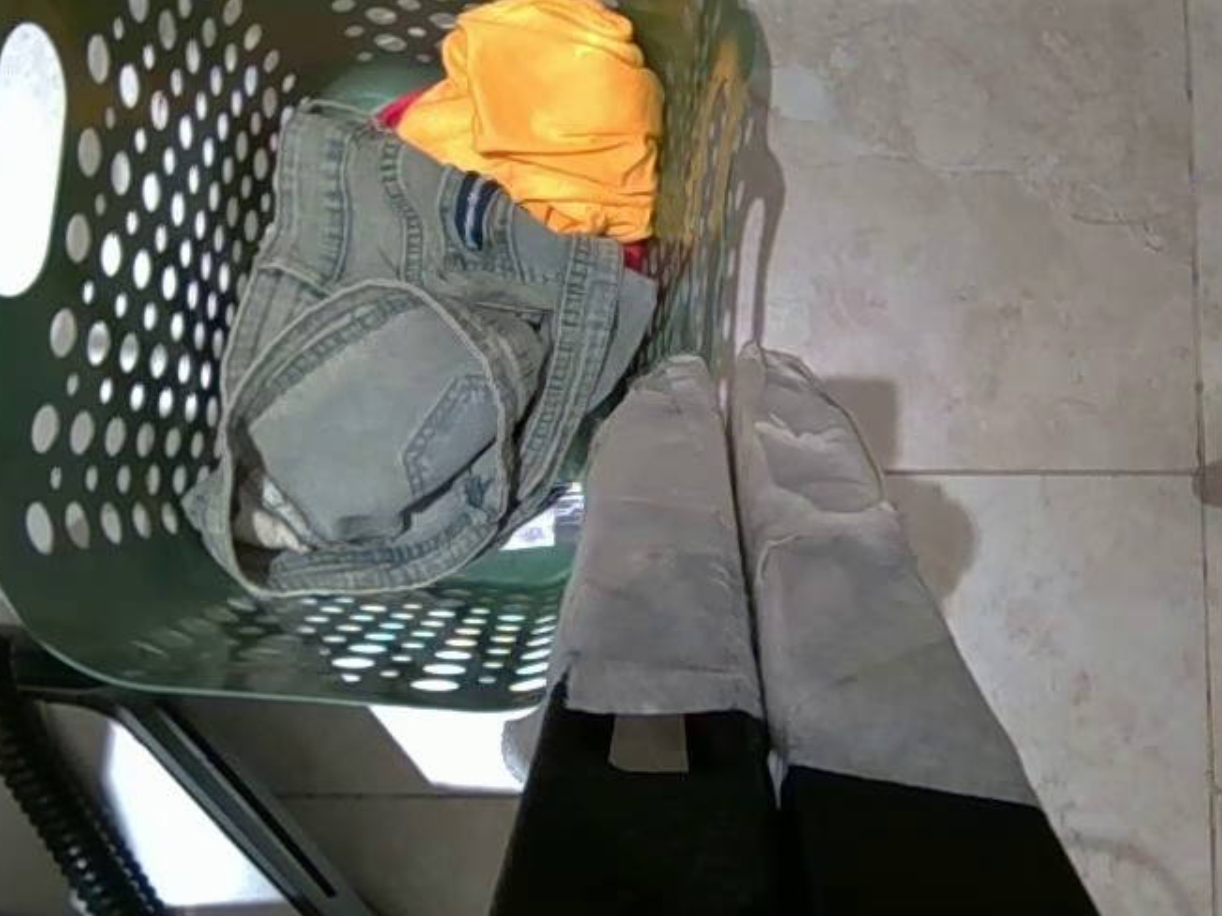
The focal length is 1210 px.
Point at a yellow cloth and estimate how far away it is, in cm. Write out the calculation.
Location: (537, 113)
Opposite edges: (513, 196), (620, 15)
Size in the image = sqrt((620 - 513)^2 + (196 - 15)^2) = 210 px
True size ≈ 11.1 cm
Depth = focal length * true size / size in the image = 1210 * 11.1 / 210 = 64.0 cm
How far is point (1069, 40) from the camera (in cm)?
78.8
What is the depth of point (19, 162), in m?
0.762
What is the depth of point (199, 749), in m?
0.541
